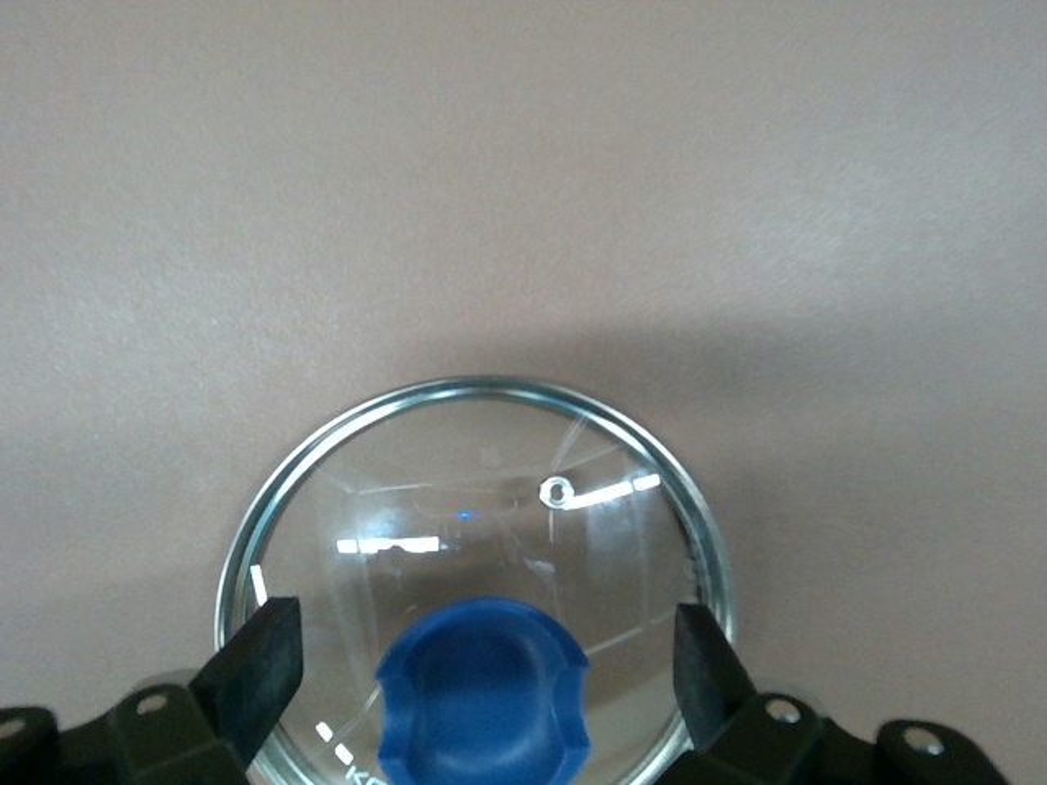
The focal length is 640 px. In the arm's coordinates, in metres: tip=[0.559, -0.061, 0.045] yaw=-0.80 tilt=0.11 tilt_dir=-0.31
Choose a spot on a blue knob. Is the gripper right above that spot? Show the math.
Blue knob: pixel (483, 697)
Where the gripper would land: (488, 629)
Gap right in the picture ≈ -0.002 m
Gap up in the picture ≈ -0.019 m
Picture right, in the arm's axes = (cos(yaw), sin(yaw)) = (cos(-0.80), sin(-0.80)) = (0.697, -0.717)
Picture up, in the arm's axes = (-sin(yaw), cos(yaw)) = (0.717, 0.697)
Move = gap right × picture right + gap up × picture up = -0.002 × (0.697, -0.717) + (-0.019) × (0.717, 0.697) = (-0.015, -0.012) m
Target = tip + move = (0.559, -0.061) + (-0.015, -0.012) = (0.544, -0.073) m
Distance to move = √((-0.015)² + (-0.012)²) = 0.019 m
Lined up (within 0.02 m)? 0.019 < 0.02, so yes
